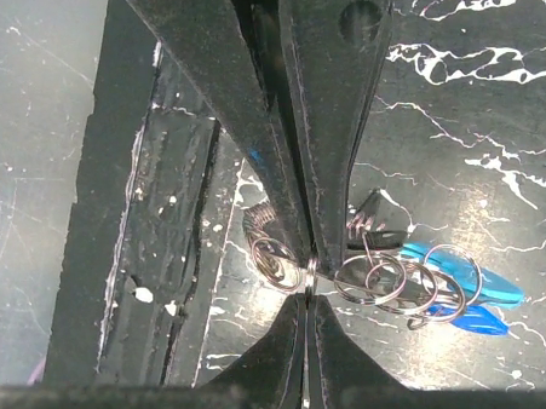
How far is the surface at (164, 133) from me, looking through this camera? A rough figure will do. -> 43 centimetres.
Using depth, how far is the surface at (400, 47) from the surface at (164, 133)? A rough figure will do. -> 21 centimetres.
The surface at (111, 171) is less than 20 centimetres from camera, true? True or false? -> False.
